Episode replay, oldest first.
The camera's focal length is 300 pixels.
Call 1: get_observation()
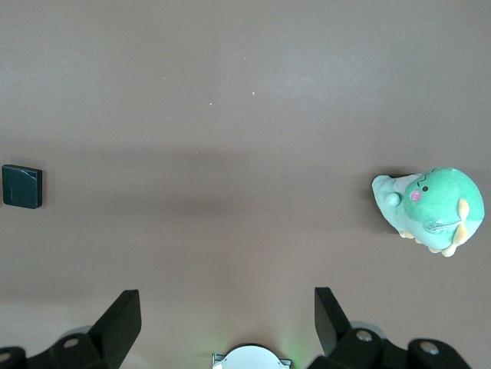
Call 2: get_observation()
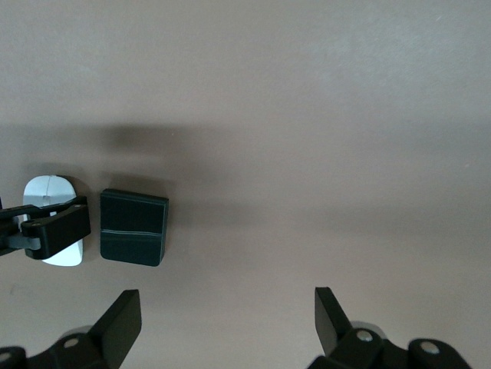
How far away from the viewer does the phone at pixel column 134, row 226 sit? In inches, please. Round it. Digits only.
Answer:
13
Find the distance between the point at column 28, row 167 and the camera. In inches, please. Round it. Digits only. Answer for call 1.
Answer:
24
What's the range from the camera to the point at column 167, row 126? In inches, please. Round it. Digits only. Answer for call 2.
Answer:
12
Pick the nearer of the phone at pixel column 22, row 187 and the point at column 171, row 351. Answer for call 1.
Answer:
phone at pixel column 22, row 187
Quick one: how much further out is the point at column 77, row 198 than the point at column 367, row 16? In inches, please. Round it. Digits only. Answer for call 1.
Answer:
4
